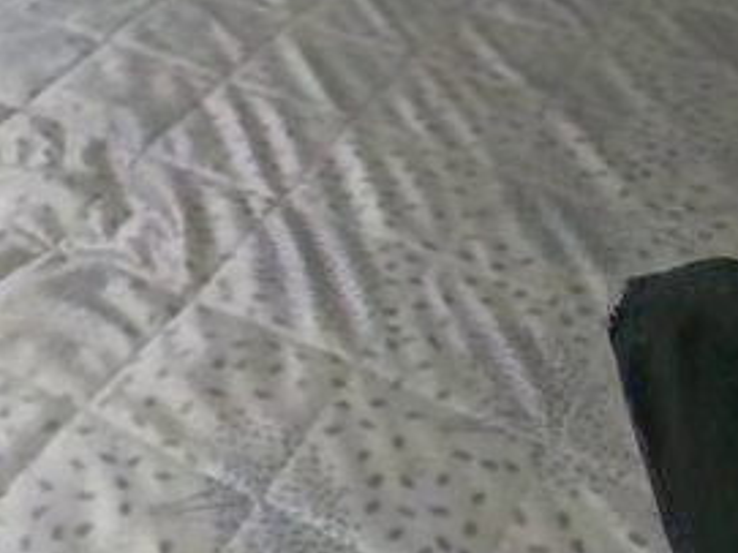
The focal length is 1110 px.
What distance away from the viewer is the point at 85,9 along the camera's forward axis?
2.510 feet

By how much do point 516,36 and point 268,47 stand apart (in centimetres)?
17.7

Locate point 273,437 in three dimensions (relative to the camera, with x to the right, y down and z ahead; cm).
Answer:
(-4.5, 7.4, 51.5)

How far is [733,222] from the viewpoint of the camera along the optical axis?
67.7 cm

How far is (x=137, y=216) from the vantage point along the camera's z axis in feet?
2.01

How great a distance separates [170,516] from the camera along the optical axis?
1.565 ft

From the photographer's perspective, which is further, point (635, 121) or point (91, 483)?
point (635, 121)

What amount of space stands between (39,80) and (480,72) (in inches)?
11.55

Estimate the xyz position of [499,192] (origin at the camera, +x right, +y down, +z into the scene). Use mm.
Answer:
(74, -50, 668)

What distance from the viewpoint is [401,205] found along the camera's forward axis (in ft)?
2.13

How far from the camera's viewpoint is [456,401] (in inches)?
21.50

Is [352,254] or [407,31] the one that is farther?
[407,31]

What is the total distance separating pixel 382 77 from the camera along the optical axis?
0.74 m

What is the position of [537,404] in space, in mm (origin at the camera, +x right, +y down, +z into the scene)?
(78, 61, 552)

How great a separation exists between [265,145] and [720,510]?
59.6cm

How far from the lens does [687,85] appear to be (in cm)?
78.0

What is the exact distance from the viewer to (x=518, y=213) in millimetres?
655

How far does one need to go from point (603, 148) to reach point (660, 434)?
2.059 feet

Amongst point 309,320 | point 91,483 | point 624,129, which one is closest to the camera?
point 91,483

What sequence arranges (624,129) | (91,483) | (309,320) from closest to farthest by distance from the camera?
(91,483) → (309,320) → (624,129)

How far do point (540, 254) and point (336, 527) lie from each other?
8.55 inches

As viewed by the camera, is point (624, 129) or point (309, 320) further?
point (624, 129)
